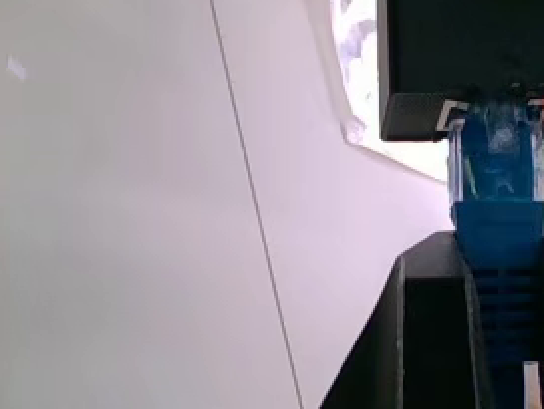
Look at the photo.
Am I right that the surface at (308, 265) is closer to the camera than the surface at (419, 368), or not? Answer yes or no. no
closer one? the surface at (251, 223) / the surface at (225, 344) It's the surface at (225, 344).
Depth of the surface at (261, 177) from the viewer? Around 34.4 centimeters.
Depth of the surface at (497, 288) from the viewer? Depth: 9.0 centimeters.
